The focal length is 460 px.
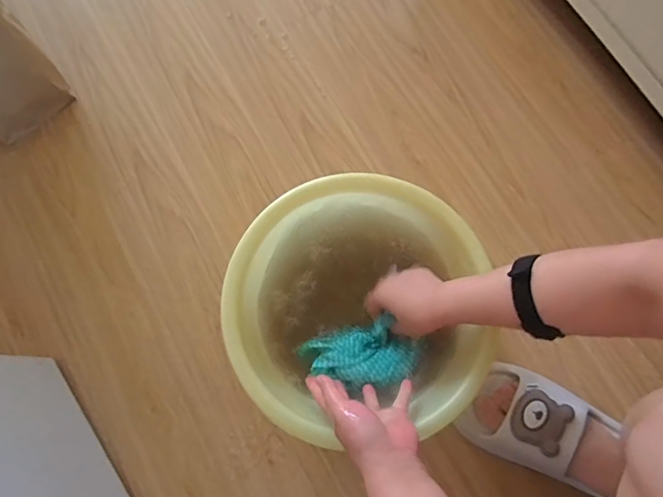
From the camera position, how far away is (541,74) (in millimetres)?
747

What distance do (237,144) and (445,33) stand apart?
15.60 inches

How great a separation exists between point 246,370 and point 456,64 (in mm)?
587

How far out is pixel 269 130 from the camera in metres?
0.715

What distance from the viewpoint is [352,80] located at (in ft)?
2.432

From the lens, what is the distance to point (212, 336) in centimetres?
63.4

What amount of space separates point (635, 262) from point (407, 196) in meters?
0.281

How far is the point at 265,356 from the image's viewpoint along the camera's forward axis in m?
0.578

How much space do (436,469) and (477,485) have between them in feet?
0.183

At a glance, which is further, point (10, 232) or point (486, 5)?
point (486, 5)

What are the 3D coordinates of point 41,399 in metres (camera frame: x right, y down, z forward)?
(-0.328, 0.171, 0.516)

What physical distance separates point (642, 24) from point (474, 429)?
58.9 centimetres

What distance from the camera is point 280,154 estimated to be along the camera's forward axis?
705 mm

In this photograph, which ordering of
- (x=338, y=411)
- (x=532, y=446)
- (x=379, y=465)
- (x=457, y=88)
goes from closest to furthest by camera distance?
1. (x=379, y=465)
2. (x=338, y=411)
3. (x=532, y=446)
4. (x=457, y=88)

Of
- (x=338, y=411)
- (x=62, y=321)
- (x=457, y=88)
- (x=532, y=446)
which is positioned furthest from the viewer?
(x=457, y=88)

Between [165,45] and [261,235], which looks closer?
[261,235]

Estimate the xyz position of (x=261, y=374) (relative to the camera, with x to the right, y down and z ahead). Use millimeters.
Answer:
(-82, 146, 531)

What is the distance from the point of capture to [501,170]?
2.322ft

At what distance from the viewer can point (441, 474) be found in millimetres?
602

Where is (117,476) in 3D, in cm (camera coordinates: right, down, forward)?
(-26.9, 28.7, 57.4)

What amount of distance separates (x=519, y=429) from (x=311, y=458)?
0.261 meters

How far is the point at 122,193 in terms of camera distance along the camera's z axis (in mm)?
677

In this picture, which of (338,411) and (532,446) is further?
(532,446)
